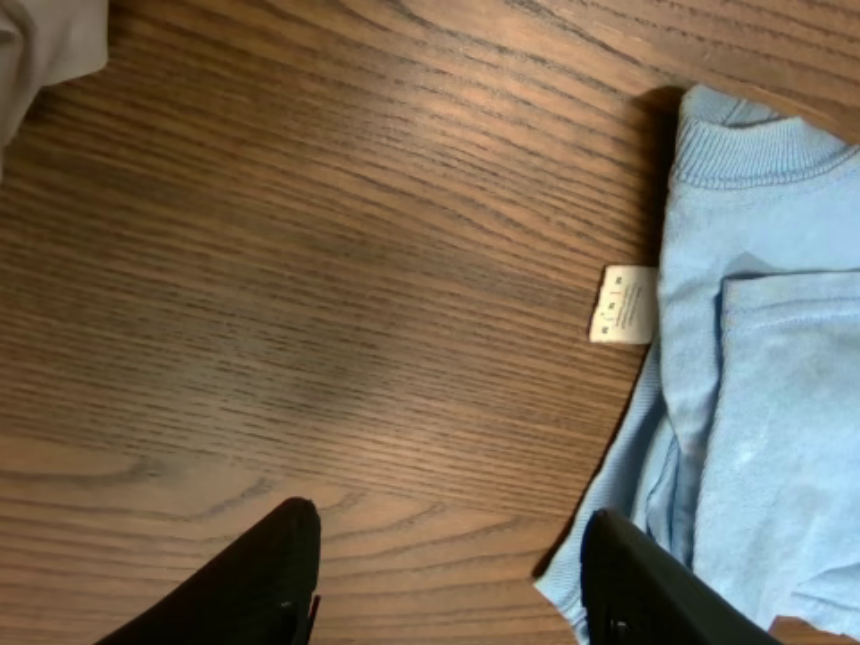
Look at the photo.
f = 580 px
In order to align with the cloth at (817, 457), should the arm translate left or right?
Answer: right
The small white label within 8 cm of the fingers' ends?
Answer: No.
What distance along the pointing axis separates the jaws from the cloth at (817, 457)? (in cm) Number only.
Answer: 9.1
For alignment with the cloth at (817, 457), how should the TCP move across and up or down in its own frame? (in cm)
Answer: right by 12.7 / down by 5.9
